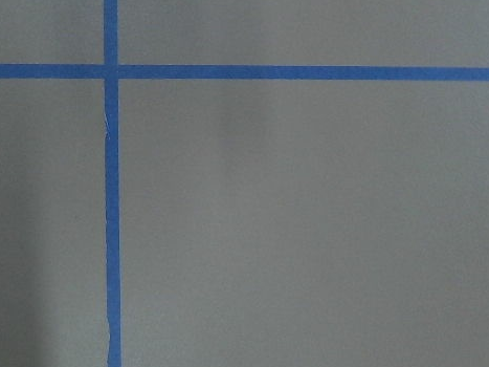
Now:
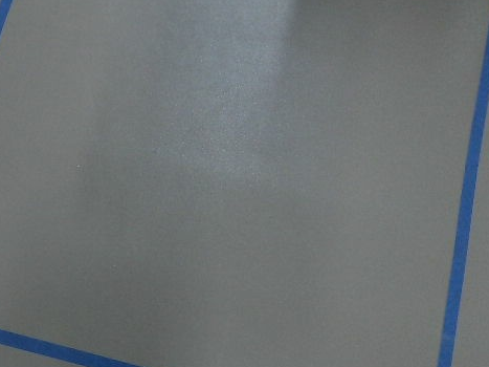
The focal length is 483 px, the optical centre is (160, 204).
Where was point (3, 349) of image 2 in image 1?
out of view
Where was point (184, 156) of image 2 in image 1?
out of view
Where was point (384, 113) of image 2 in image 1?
out of view
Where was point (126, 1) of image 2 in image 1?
out of view
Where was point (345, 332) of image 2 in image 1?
out of view
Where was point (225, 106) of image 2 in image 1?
out of view
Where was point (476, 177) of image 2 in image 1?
out of view
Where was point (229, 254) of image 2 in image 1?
out of view
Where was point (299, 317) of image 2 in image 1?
out of view
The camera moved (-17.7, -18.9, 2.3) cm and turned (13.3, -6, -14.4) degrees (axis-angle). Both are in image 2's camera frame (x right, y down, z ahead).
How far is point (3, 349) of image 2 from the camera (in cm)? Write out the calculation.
In image 1: out of view, so can't triangulate
Depth by eye ≈ 35.7 cm
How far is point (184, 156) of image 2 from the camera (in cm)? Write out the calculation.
In image 1: out of view, so can't triangulate
Depth by eye ≈ 38.2 cm
